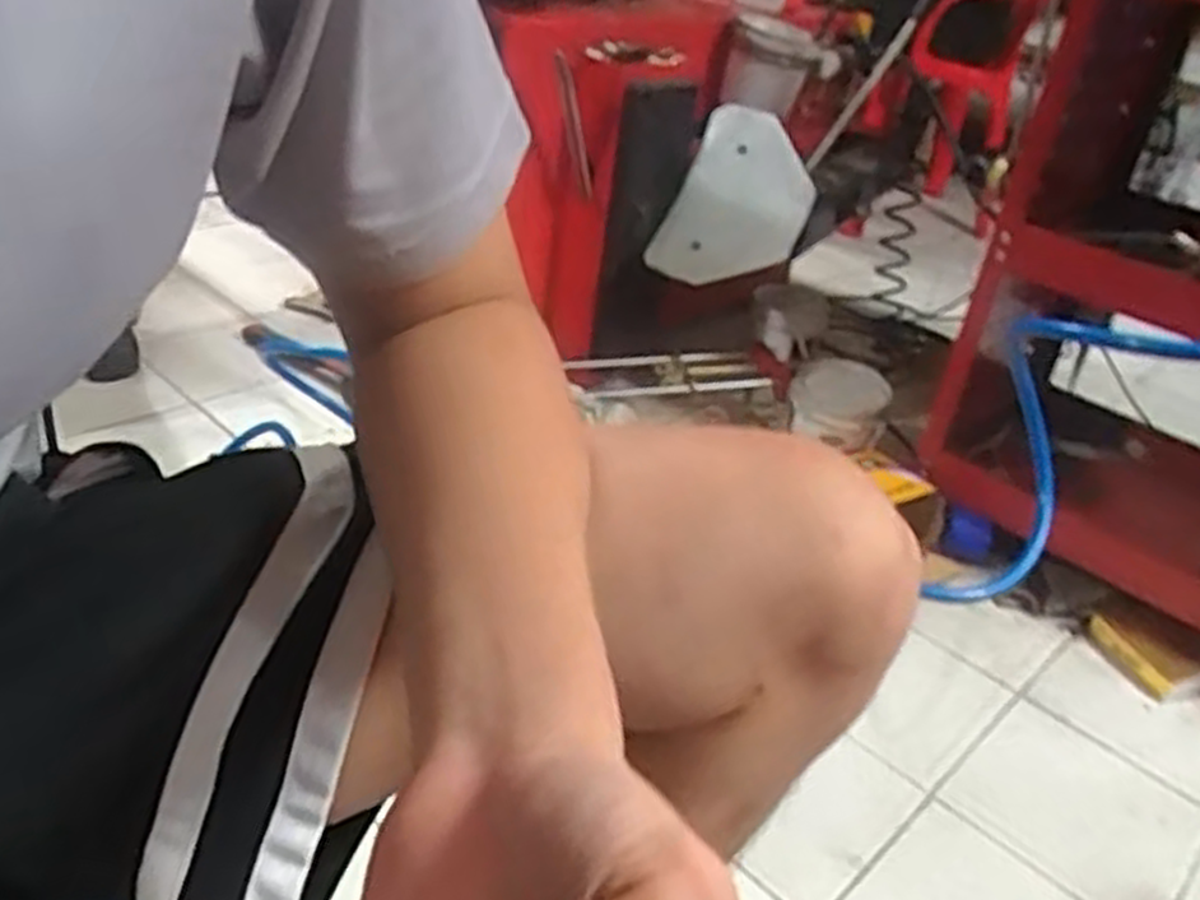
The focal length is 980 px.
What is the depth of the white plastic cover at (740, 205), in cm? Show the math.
Edge pixels: (773, 114), (690, 285)
True size ≈ 24.4 cm
Apparent size = sqrt((773 - 690)^2 + (285 - 114)^2) = 190 px
Depth = focal length * true size / apparent size = 980 * 24.4 / 190 = 125.9 cm
